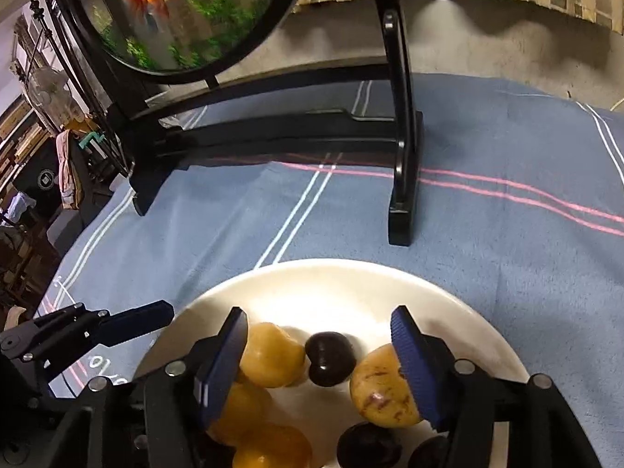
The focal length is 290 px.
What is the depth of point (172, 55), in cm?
20.3
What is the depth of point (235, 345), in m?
0.10
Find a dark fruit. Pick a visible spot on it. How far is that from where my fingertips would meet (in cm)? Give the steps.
Where the fingertips would meet: pixel (323, 317), depth ~ 12.9 cm
Dark fruit: pixel (329, 359), depth ~ 14.1 cm
Forward = object depth - fingertip depth = 14.1 - 12.9 = 1.2 cm
Right of the fingertips ~ 0.4 cm
Down from the fingertips ~ 2.7 cm
Total distance = sqrt(forward**2 + right**2 + down**2) = sqrt(1.2**2 + 0.4**2 + 2.7**2) = 3.0 cm
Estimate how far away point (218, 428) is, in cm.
12.3
